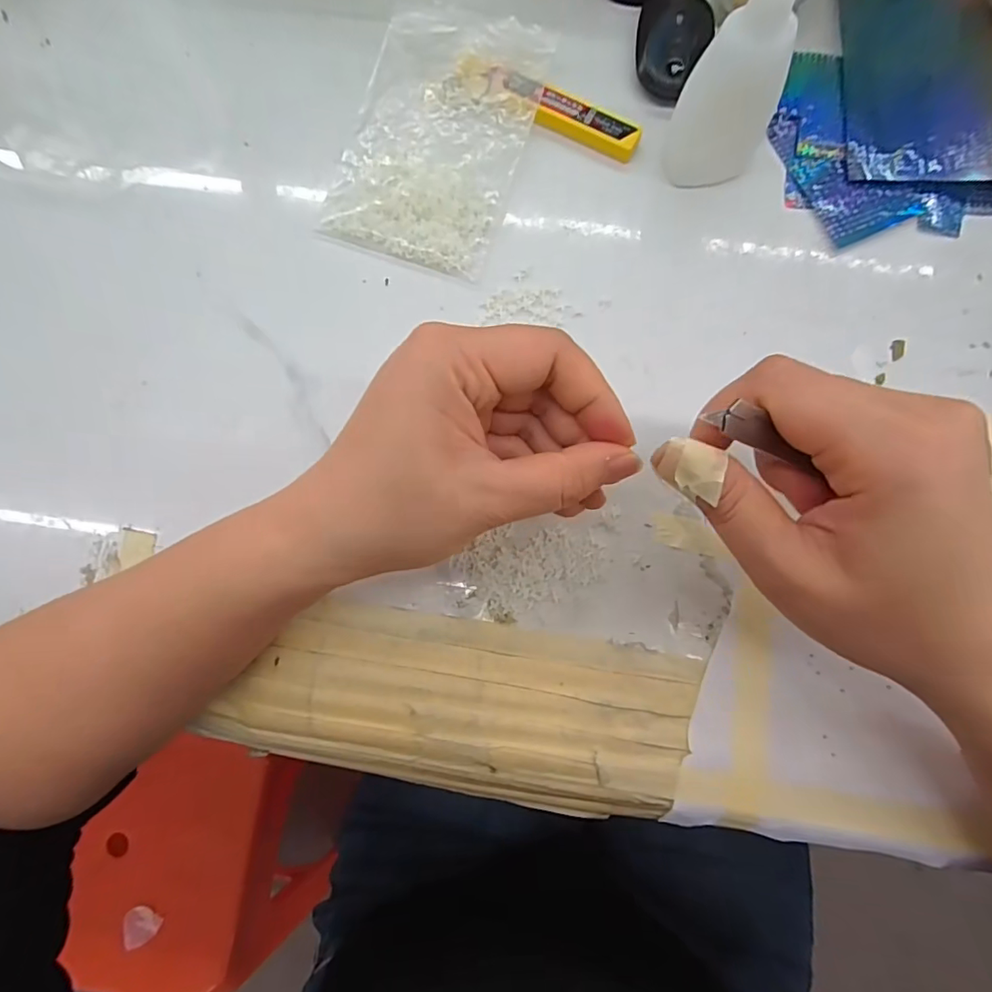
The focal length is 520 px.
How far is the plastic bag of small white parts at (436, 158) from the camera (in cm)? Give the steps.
Endpoints: (475, 16), (398, 258)
Real span: about 12.8 cm
Span in pixels = sqrt((475 - 398)^2 + (258 - 16)^2) = 254 px
Depth = focal length * real span / span in pixels = 520 * 12.8 / 254 = 26.2 cm
